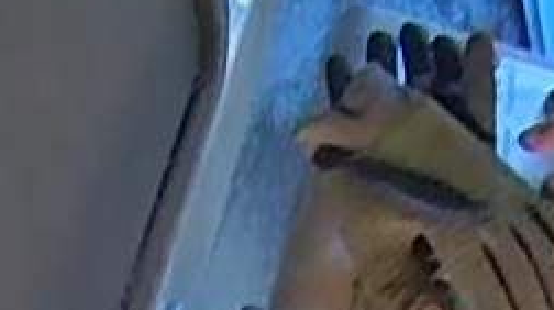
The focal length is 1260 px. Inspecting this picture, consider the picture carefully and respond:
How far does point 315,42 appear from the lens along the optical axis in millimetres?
2252

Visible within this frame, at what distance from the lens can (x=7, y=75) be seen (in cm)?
63.5

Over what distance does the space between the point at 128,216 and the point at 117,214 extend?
0.019 metres

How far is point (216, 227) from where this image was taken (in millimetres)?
1755

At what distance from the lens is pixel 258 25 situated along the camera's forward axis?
6.857 ft

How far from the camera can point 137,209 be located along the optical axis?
94.4cm

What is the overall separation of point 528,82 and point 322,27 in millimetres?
1303

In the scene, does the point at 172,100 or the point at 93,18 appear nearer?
the point at 93,18

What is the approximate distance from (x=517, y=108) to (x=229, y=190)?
2.864 ft

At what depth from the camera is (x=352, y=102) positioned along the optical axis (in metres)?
0.878

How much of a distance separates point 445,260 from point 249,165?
3.503 feet

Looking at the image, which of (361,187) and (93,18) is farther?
(361,187)

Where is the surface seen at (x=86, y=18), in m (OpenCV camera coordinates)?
(-0.093, -0.067, 0.622)

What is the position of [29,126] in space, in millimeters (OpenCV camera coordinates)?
(-140, -16, 714)

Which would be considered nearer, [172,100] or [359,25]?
[172,100]

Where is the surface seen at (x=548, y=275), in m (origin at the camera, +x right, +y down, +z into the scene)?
(0.176, 0.079, 0.817)

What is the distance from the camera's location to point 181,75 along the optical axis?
857 millimetres

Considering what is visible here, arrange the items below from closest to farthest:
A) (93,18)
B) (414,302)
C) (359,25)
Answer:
(93,18) < (414,302) < (359,25)

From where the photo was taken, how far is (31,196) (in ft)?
2.577

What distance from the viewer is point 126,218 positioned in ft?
3.099

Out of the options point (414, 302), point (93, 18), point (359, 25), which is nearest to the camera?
point (93, 18)

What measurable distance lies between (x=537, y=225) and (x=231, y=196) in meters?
1.015

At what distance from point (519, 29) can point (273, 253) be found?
1.012 metres
